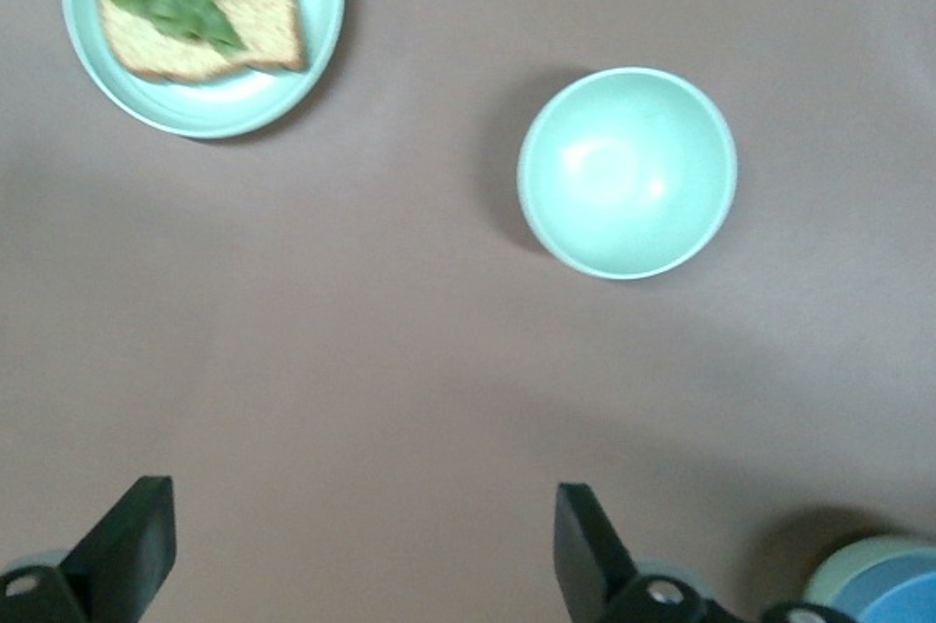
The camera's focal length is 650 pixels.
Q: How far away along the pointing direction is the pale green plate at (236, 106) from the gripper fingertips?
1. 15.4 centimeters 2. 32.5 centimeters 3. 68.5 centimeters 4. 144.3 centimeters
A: 2. 32.5 centimeters
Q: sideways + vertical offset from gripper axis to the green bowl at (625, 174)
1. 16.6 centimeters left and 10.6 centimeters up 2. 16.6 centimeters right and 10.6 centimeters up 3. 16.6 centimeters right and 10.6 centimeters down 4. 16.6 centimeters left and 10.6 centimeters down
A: 2. 16.6 centimeters right and 10.6 centimeters up
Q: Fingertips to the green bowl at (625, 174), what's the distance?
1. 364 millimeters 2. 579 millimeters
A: 1. 364 millimeters
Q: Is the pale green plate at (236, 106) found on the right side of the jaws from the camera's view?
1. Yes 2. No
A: 2. No
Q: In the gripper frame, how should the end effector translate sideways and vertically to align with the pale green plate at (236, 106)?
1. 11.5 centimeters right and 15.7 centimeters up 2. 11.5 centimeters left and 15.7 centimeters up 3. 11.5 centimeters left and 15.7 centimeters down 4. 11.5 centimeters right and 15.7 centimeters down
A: 2. 11.5 centimeters left and 15.7 centimeters up
